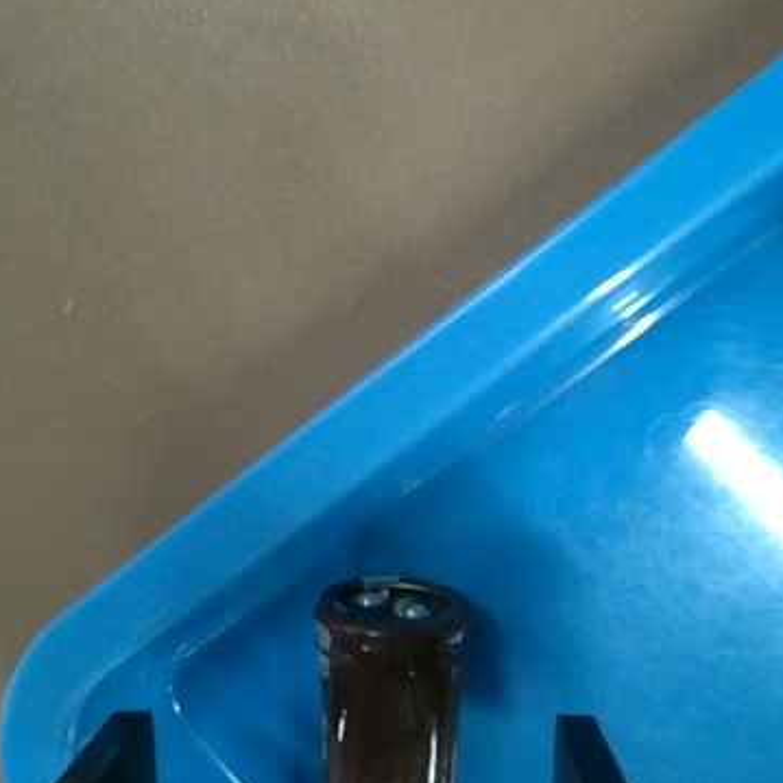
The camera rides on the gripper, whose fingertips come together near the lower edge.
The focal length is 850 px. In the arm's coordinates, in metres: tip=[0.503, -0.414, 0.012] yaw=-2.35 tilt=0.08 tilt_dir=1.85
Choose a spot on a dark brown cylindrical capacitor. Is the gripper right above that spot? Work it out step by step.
Dark brown cylindrical capacitor: pixel (387, 631)
Where the gripper would land: (353, 773)
Offset right in the picture: about 0.008 m
Offset up in the picture: about 0.036 m
Picture right, in the arm's axes = (cos(yaw), sin(yaw)) = (cos(-2.35), sin(-2.35)) = (-0.703, -0.711)
Picture up, in the arm's axes = (-sin(yaw), cos(yaw)) = (0.711, -0.703)
Move = offset right * picture right + offset up * picture up = 0.008 * (-0.703, -0.711) + 0.036 * (0.711, -0.703) = (0.020, -0.031) m
Target = tip + move = (0.503, -0.414) + (0.020, -0.031) = (0.523, -0.445) m
Distance to move = sqrt(0.020^2 + (-0.031)^2) = 0.037 m
Lined up (within 0.02 m)? 0.037 >= 0.02, so no
